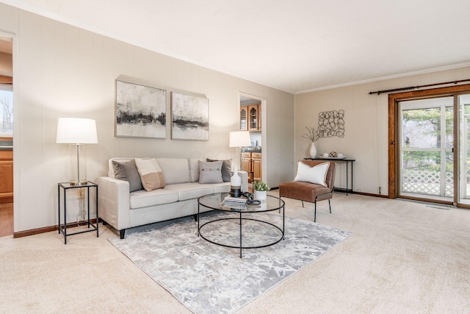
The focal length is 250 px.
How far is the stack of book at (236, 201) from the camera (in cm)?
260.8
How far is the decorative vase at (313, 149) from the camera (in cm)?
597.7
